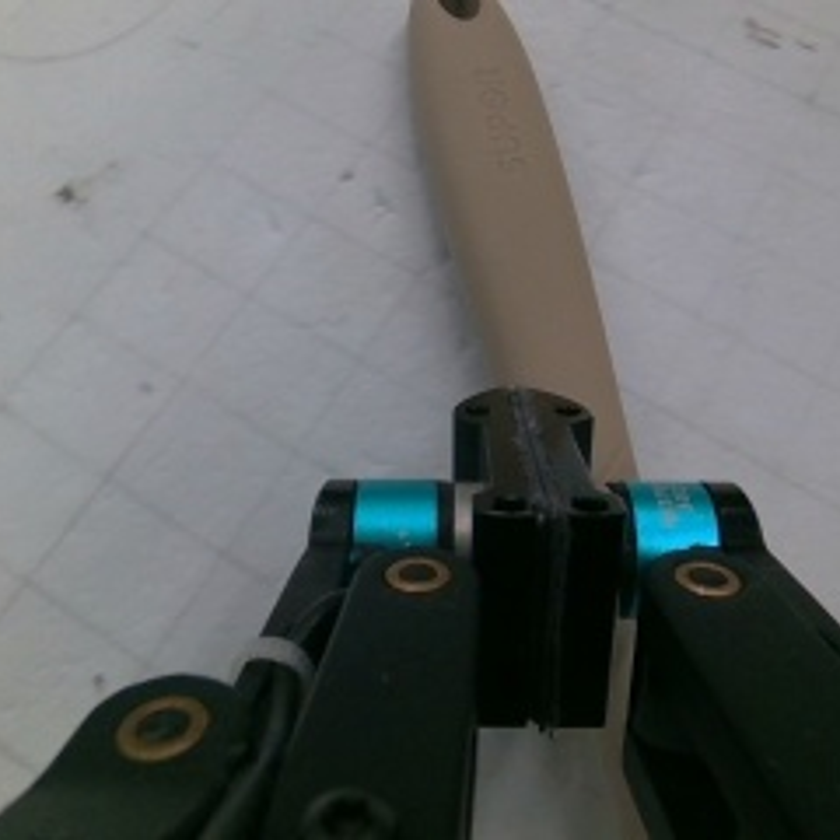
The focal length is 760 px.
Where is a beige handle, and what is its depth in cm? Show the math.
Location: (498, 183)
Edges: (457, 259), (574, 224)
Span in the image = √((574 − 457)² + (259 − 224)²) = 122 px
Physical span ≈ 1.8 cm
Distance from the camera = focal length × physical span ÷ span in the image = 760 × 1.8 ÷ 122 = 11.2 cm
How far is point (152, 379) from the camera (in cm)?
12.7
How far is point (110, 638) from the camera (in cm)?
11.1
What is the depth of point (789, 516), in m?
0.12
